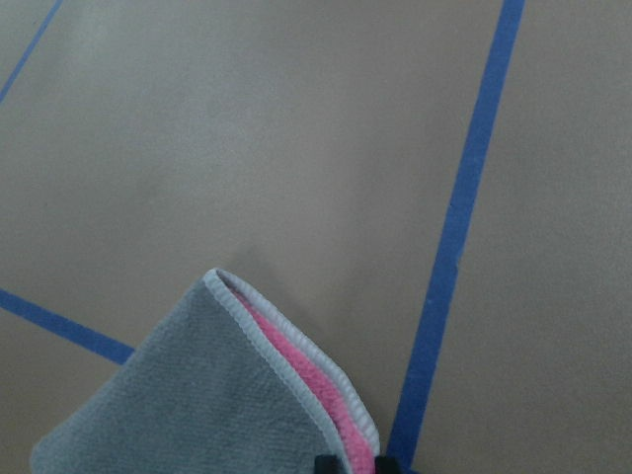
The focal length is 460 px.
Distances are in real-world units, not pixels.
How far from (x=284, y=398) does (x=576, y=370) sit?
103mm

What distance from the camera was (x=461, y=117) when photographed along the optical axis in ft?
0.688

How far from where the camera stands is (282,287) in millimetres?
211

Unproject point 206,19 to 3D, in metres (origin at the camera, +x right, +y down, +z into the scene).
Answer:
(-0.076, -0.151, 0.317)

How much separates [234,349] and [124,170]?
15.6 centimetres

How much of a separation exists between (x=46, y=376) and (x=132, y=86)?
197mm

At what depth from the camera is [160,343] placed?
0.213m

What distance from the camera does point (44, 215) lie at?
0.994 feet

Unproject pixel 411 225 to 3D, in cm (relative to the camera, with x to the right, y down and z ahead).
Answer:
(4.1, -0.4, 19.9)

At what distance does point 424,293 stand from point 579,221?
0.064 m

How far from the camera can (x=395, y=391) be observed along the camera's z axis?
175 mm

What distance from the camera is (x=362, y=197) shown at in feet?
0.700

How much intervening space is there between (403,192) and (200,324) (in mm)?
110

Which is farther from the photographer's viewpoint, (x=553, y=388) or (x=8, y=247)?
(x=8, y=247)

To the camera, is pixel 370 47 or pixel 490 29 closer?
pixel 490 29

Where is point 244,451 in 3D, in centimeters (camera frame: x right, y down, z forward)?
(-2.8, 8.4, 17.6)

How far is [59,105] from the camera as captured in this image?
348 millimetres

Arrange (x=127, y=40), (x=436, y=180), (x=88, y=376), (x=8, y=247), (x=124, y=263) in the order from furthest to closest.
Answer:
1. (x=127, y=40)
2. (x=8, y=247)
3. (x=124, y=263)
4. (x=88, y=376)
5. (x=436, y=180)

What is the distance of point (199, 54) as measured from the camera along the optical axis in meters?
0.304

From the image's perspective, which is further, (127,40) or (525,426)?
(127,40)

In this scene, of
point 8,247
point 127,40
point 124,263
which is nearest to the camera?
point 124,263

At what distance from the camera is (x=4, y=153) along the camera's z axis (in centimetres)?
35.3

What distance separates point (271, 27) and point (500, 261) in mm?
205
